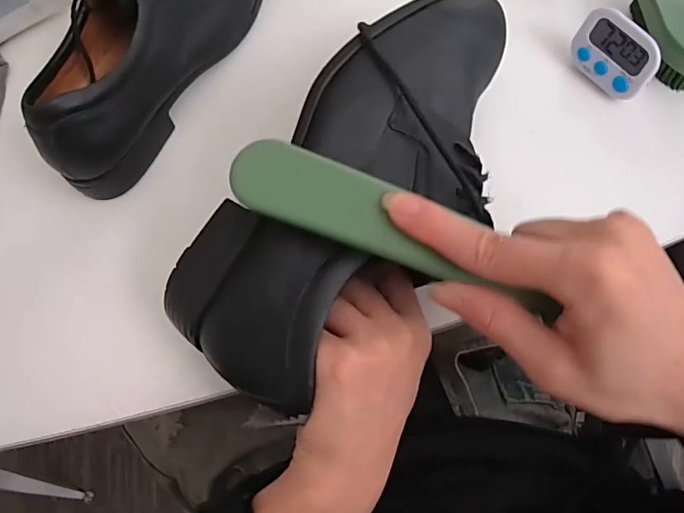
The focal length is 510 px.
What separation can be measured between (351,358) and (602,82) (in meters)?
0.302

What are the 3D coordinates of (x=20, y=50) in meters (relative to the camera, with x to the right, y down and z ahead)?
(-0.319, -0.214, 0.406)

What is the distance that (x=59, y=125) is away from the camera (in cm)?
27.3

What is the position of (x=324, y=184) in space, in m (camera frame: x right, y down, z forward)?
(-0.007, -0.031, 0.218)

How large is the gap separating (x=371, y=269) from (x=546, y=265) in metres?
0.131

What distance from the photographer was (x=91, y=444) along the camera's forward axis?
945 millimetres

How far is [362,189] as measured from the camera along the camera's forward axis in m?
0.217

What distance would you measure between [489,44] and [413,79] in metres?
0.085

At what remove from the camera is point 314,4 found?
15.27 inches

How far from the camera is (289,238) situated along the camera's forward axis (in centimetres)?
24.4

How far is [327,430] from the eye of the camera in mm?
233

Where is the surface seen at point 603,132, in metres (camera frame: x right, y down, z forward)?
(0.204, -0.097, 0.349)

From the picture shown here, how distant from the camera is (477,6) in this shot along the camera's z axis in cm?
29.5

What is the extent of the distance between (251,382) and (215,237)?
0.076 m

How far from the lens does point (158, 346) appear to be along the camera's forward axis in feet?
1.018

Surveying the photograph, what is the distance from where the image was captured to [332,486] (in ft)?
0.759
